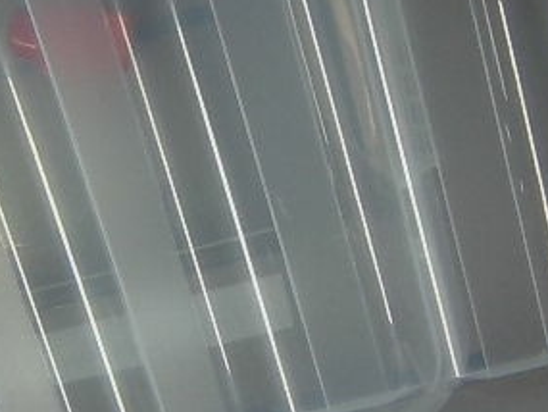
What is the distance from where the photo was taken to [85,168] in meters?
0.335

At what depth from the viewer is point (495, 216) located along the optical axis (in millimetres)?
331

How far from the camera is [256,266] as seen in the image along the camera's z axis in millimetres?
346

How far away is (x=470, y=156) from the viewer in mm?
324

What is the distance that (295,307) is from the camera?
35.0 centimetres

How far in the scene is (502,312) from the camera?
0.342m

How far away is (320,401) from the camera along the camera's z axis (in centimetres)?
35.9

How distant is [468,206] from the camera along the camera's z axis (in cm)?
33.0

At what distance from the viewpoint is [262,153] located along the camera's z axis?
1.089 ft

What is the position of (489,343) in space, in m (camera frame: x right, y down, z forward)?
(0.082, 0.052, 0.346)
